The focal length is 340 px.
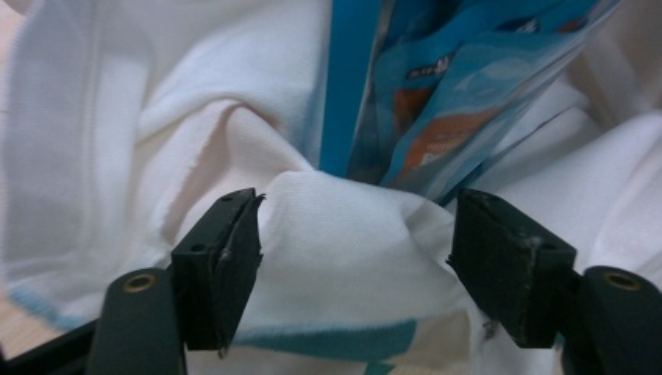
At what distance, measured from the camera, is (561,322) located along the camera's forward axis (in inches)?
2.43

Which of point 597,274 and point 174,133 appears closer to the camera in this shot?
point 597,274

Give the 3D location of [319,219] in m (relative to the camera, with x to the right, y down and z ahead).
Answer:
(-0.004, 0.011, 0.119)

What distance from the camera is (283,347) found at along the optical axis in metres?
0.113

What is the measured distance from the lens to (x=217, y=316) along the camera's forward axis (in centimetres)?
7.0

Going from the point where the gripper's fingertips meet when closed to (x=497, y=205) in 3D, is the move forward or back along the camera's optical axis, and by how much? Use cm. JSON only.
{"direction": "back", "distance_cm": 3.0}

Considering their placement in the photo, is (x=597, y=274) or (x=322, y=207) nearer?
(x=597, y=274)

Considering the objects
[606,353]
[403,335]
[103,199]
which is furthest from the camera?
[103,199]

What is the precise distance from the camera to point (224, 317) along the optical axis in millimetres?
73

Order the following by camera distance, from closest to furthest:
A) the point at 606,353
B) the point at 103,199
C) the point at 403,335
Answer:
the point at 606,353 → the point at 403,335 → the point at 103,199

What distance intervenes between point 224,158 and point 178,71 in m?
0.063

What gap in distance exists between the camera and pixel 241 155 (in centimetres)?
17.0

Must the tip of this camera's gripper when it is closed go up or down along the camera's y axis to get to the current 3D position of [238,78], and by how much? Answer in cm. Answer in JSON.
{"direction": "up", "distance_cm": 6.5}

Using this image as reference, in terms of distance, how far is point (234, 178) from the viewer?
168 mm

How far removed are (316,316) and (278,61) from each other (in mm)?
131

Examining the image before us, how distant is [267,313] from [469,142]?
0.093m

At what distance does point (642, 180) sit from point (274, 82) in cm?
17.4

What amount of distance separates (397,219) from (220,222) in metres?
0.064

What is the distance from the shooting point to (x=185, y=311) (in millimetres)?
68

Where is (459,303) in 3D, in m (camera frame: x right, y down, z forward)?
(0.040, 0.036, 0.105)

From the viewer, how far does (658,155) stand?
5.66 inches

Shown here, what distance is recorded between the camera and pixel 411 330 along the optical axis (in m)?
0.106

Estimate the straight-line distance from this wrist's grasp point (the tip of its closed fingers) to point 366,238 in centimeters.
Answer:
1.0

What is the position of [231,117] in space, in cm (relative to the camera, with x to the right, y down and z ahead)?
(-5.1, -3.6, 17.5)

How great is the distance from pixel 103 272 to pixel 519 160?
206 millimetres

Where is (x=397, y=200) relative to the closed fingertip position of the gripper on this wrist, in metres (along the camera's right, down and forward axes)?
(0.015, -0.003, 0.013)

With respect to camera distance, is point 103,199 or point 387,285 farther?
point 103,199
